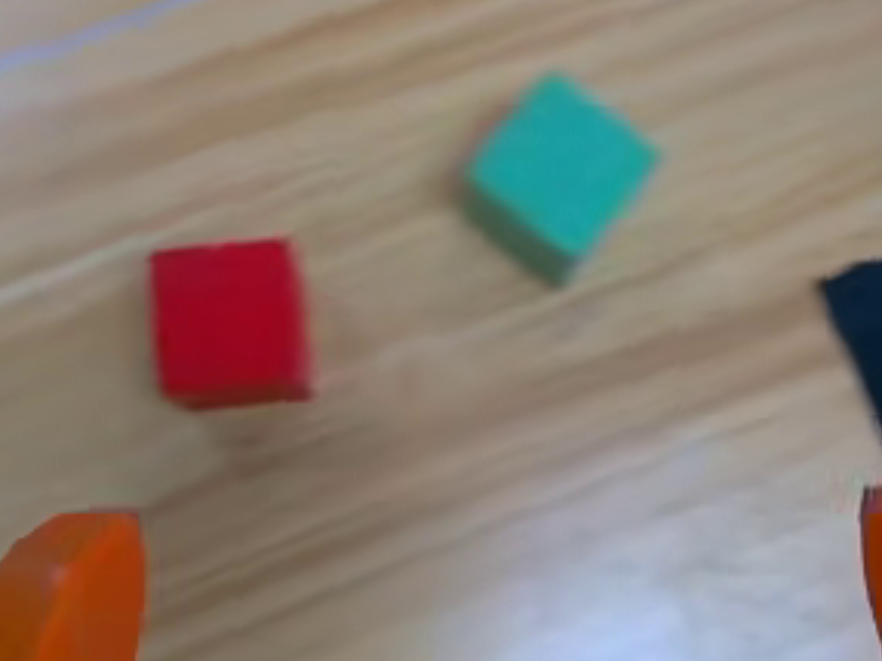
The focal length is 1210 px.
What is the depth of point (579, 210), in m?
0.34
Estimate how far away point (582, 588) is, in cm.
36.8
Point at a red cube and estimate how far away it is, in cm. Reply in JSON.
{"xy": [232, 348], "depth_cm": 32.7}
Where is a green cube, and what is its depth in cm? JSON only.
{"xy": [567, 164], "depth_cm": 33.6}
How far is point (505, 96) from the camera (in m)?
0.38
